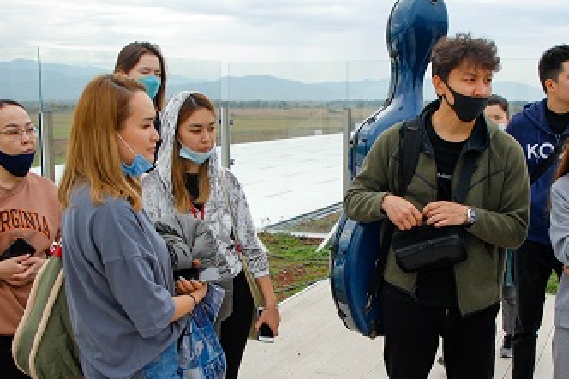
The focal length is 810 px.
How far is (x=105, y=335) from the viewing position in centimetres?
222

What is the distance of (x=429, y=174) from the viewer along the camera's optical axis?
119 inches

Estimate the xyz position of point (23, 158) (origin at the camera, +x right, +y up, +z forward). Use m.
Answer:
(-0.96, 0.11, 2.98)

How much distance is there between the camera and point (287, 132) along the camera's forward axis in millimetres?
10304

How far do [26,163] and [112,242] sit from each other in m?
1.03

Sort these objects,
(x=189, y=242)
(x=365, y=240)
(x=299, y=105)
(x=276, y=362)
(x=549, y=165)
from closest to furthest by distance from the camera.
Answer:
(x=189, y=242) < (x=365, y=240) < (x=549, y=165) < (x=276, y=362) < (x=299, y=105)

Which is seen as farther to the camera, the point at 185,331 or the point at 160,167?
the point at 160,167

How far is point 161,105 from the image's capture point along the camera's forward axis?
3.43 meters

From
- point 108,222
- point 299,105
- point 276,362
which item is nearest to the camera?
point 108,222

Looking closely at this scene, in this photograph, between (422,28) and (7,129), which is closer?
(7,129)

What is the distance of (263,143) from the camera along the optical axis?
10221 millimetres

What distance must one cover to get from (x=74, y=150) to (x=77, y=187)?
0.11m

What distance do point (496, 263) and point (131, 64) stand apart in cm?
166

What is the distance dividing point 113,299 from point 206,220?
0.84 m

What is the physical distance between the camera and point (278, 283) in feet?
25.2

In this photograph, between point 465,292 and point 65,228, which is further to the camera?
point 465,292

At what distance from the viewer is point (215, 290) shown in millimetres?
2564

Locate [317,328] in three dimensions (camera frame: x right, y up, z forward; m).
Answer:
(0.24, -1.01, 5.85)

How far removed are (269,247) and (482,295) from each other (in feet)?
22.7

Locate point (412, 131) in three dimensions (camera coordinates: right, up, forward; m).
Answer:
(0.48, 0.22, 3.07)

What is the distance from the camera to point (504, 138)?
3068 mm

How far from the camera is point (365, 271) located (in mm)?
3222

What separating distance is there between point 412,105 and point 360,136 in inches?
11.2
